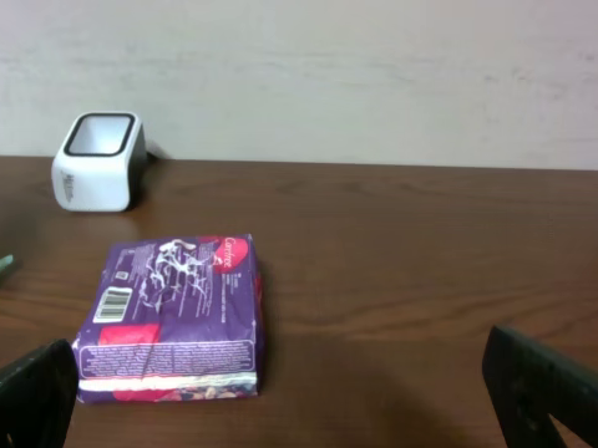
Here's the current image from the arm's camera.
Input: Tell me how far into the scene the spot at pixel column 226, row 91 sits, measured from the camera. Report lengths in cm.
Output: 54.9 cm.
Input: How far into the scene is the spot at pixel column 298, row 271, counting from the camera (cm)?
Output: 38.6 cm.
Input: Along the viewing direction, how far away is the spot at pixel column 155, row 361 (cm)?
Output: 24.1 cm.
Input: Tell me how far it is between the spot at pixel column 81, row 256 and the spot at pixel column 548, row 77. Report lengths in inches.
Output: 24.3 in.
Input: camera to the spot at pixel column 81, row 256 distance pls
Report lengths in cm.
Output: 38.9 cm.
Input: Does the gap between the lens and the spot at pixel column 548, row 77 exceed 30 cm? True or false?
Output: True.
